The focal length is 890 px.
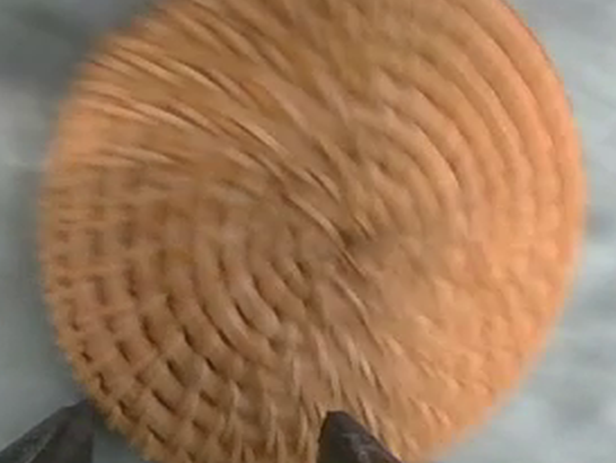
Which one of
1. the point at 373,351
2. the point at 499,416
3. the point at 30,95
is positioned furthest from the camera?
the point at 499,416

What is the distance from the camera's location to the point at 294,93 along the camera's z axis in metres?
0.141

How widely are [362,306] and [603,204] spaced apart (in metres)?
0.059

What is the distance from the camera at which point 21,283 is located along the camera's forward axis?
13.8cm

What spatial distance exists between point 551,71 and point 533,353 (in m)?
0.051

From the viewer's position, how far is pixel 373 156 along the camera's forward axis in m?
0.147

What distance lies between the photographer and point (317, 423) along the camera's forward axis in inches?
6.03

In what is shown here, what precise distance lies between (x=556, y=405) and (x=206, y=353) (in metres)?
0.081

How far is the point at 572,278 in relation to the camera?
0.180 metres

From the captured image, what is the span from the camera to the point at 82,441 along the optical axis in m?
0.140

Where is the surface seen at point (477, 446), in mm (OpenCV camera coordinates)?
(34, 44, 180)

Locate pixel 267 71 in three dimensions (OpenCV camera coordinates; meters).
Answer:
(-0.007, -0.024, 0.139)

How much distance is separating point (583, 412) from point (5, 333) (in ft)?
0.392

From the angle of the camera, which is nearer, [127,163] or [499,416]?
[127,163]

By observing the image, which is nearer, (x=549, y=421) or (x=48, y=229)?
(x=48, y=229)

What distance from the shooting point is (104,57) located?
0.134 m

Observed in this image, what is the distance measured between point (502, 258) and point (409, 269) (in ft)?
0.060

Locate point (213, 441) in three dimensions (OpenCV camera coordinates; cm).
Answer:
(-1.6, 3.6, 14.7)

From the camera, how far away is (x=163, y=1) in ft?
0.453

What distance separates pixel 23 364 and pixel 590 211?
0.111 meters

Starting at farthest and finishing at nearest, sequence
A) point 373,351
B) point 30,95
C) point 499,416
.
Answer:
point 499,416 → point 373,351 → point 30,95

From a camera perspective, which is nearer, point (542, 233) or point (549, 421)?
point (542, 233)

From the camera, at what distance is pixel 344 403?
0.154 metres
